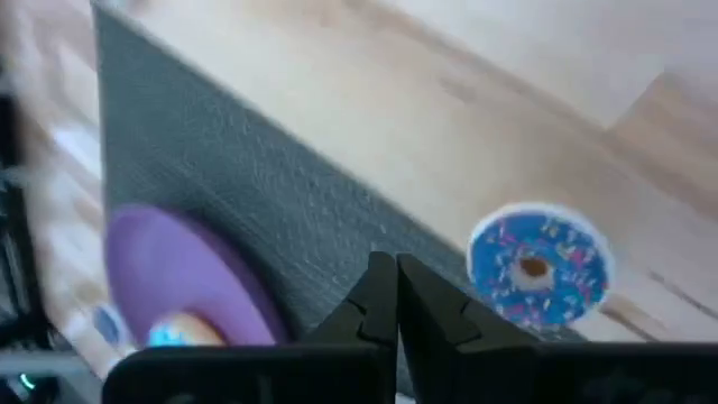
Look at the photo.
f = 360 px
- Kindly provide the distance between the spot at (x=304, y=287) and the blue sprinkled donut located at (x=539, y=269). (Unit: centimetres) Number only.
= 14.0
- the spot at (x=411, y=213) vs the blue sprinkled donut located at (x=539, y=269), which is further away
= spot at (x=411, y=213)
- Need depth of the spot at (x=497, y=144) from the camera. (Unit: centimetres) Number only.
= 14.2
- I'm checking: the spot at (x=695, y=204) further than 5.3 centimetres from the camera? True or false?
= True
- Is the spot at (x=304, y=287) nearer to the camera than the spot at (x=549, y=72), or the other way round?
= spot at (x=549, y=72)
